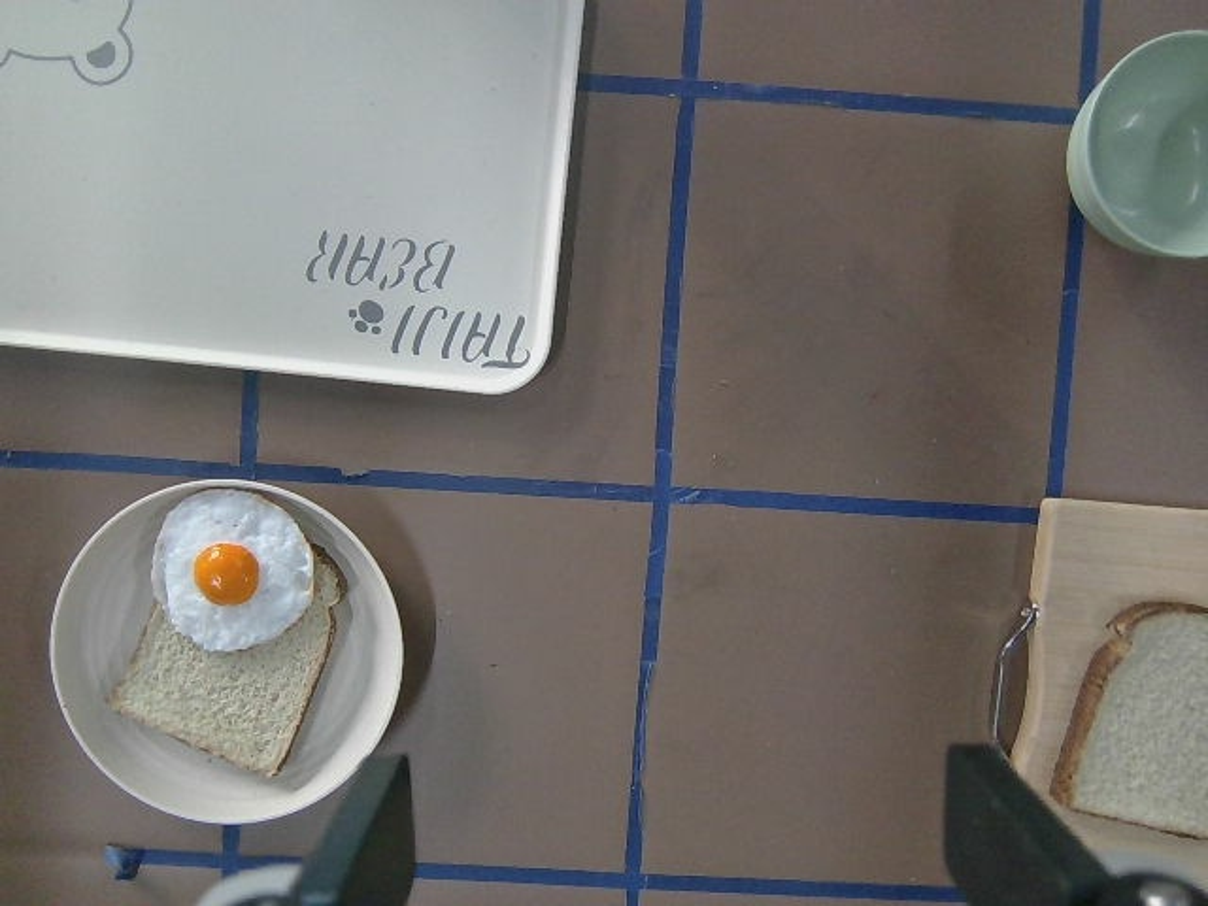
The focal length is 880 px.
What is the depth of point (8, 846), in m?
0.525
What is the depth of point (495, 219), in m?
0.507
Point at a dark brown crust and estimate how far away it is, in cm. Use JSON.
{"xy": [1122, 623], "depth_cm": 50.9}
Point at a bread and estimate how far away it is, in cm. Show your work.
Location: (1135, 750)
Edges: (1129, 608), (1129, 822)
Span in pixels = 822 - 608 = 214 px
True span ≈ 13.1 cm
Distance from the camera = focal length * true span / span in pixels = 880 * 13.1 / 214 = 53.9 cm
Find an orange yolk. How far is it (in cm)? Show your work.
Location: (223, 567)
Edges: (195, 573), (257, 573)
Span in pixels = 257 - 195 = 62 px
True span ≈ 3.4 cm
Distance from the camera = focal length * true span / span in pixels = 880 * 3.4 / 62 = 48.3 cm
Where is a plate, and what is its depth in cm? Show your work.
Location: (102, 604)
Edges: (50, 653), (402, 653)
Span in pixels = 402 - 50 = 352 px
True span ≈ 19.8 cm
Distance from the camera = focal length * true span / span in pixels = 880 * 19.8 / 352 = 49.5 cm
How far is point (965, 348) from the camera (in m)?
0.518
